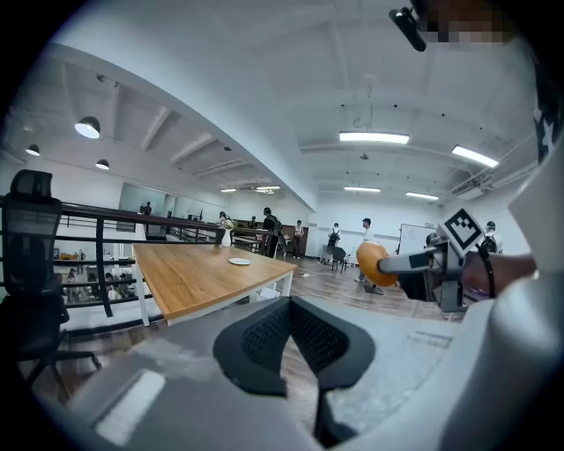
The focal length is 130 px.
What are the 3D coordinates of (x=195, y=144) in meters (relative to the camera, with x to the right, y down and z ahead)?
(-3.267, -3.025, 3.886)

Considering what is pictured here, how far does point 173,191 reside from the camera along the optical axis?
17.488 ft

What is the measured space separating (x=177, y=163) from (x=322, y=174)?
6934 mm

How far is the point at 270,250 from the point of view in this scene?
2881mm

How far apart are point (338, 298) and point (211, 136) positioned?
5.585 meters

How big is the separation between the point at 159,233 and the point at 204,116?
706.8cm

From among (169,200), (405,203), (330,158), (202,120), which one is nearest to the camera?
(202,120)

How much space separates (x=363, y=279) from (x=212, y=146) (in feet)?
21.451

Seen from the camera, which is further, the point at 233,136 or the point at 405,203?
the point at 405,203

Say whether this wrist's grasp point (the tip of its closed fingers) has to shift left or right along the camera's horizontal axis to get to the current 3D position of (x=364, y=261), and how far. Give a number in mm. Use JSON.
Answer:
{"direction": "right", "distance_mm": 138}

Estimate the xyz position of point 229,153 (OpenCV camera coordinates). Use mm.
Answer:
(-2064, -2781, 4451)

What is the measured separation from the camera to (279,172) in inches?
110.19

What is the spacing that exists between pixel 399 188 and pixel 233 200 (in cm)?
828.5

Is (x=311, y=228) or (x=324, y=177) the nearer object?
(x=324, y=177)

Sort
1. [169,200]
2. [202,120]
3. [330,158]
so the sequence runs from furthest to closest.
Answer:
[169,200] > [330,158] > [202,120]

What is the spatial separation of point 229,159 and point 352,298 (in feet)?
19.960

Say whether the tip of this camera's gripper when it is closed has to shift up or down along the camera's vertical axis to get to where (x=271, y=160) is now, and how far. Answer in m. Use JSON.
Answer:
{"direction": "up", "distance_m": 1.374}

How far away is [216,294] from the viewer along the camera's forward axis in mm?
451

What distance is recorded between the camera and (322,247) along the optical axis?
5.558 metres

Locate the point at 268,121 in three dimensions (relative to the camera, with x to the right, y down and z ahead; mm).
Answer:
(-309, -2067, 2201)

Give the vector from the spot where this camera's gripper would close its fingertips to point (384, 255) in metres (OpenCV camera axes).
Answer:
(0.169, -0.004, 0.088)

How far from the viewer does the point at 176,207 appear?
18.338 feet

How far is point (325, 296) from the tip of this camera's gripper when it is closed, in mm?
2574

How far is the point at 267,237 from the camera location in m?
2.931

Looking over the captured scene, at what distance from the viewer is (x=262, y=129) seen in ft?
6.838

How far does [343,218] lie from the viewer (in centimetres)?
531.7

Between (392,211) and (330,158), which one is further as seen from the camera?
(392,211)
